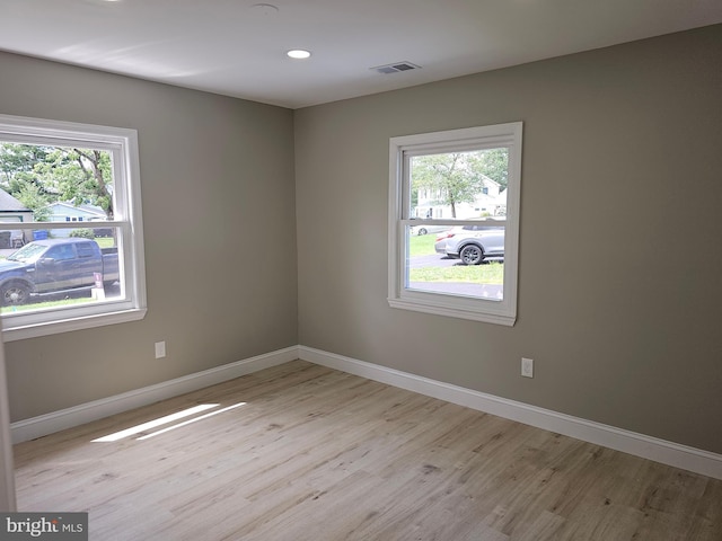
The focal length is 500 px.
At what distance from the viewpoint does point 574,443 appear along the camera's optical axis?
10.5ft

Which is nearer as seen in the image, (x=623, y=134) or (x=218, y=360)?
(x=623, y=134)

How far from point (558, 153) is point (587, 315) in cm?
104

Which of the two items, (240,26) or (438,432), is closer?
(240,26)

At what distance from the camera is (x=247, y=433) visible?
11.1ft

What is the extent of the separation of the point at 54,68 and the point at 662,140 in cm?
371

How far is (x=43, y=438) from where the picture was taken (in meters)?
3.27

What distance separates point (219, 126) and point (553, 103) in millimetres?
2576

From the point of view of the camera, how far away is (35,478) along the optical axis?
2.79 m

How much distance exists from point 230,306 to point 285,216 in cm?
101

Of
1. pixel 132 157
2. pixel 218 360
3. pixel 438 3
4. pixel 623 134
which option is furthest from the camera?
pixel 218 360

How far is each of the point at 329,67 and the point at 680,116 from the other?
6.90 feet

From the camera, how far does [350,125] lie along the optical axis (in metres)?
4.34

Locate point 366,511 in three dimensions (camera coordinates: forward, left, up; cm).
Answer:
(252, -3, -121)

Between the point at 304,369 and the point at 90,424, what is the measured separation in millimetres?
1810

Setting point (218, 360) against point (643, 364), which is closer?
point (643, 364)

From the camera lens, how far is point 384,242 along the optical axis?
4223 millimetres

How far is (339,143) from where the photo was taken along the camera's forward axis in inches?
175

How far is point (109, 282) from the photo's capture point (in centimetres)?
367

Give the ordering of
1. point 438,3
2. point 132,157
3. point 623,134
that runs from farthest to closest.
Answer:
point 132,157 > point 623,134 > point 438,3

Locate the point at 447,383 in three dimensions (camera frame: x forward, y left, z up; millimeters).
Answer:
(3926, -675, -886)

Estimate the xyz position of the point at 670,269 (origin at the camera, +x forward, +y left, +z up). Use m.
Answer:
(2.84, -1.75, 0.00)

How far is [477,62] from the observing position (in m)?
3.27
